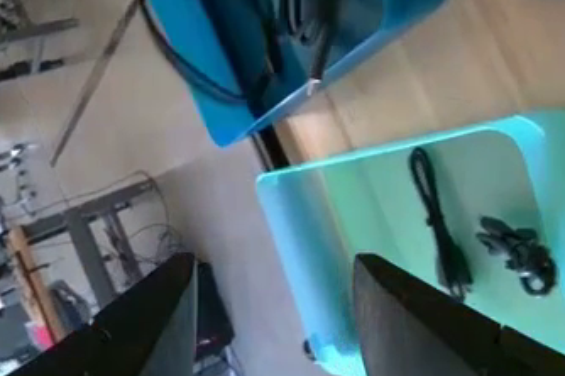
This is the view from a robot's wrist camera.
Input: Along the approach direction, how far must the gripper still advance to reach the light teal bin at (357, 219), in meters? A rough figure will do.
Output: ~0.35 meters
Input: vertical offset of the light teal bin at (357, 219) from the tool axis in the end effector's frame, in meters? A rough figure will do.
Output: 0.13 meters down
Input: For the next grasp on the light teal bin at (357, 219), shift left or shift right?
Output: right
